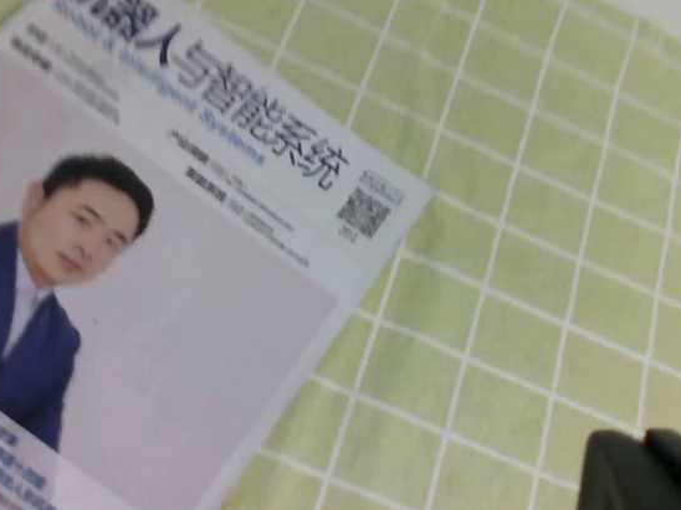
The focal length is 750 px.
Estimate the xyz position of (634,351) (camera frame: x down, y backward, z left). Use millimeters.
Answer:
(52, -403, -157)

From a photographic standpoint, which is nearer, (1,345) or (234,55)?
(1,345)

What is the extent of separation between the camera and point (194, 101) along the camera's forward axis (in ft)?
1.232

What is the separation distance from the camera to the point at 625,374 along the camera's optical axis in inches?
15.60

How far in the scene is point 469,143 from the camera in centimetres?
41.9

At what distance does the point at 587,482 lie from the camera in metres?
0.115

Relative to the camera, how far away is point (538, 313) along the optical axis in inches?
15.51

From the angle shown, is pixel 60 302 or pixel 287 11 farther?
pixel 287 11

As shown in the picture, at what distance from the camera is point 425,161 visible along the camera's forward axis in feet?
1.333

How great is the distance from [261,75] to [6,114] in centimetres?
12.3

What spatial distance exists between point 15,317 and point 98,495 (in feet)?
0.267

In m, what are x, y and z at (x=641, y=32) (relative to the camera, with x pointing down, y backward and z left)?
(-0.141, -0.489, -0.191)

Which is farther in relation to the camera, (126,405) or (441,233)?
(441,233)

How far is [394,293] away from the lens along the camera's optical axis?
373mm

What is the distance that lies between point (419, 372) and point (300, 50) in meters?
0.182

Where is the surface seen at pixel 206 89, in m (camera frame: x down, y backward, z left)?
(-0.082, -0.380, 0.066)

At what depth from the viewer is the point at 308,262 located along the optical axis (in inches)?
14.32

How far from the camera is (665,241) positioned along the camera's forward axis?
43.7cm

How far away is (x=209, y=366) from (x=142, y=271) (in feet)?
0.172

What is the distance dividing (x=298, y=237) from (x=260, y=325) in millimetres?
50

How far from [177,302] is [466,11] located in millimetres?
249
